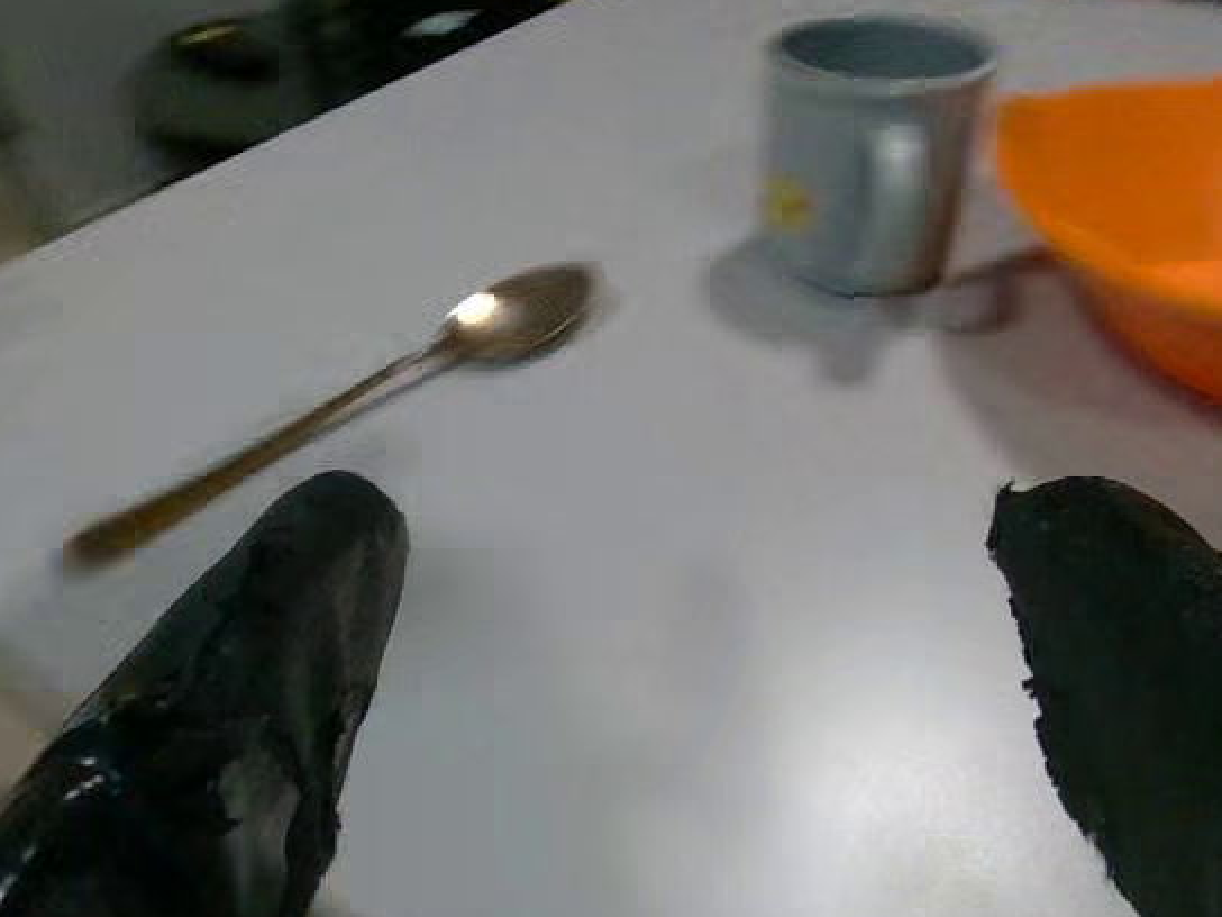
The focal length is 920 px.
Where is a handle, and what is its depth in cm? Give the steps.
Location: (122, 531)
Opposite edges: (72, 558), (451, 353)
Apparent size = sqrt((451 - 72)^2 + (558 - 353)^2) = 431 px
Physical size ≈ 12.8 cm
Depth = focal length * physical size / apparent size = 920 * 12.8 / 431 = 27.3 cm
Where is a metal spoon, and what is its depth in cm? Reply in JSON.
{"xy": [526, 315], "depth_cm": 32.6}
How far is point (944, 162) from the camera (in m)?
0.306
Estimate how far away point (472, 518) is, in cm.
25.9
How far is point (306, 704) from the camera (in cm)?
7.3
